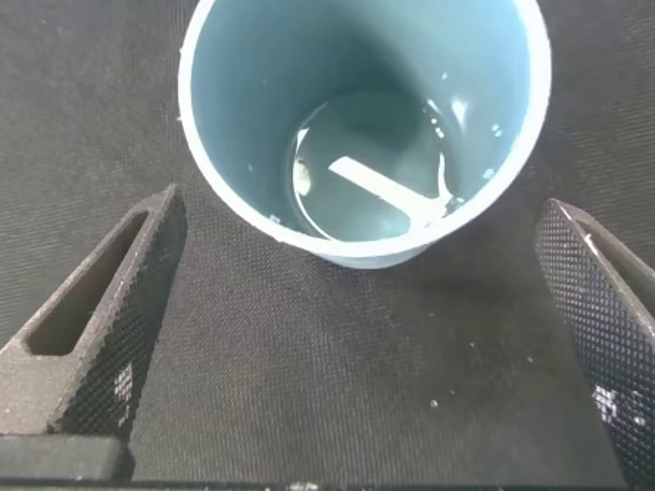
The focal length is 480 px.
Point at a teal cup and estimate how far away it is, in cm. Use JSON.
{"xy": [351, 160], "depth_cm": 17.9}
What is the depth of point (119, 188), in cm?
20.5
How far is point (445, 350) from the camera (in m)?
0.18
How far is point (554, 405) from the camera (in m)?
0.18
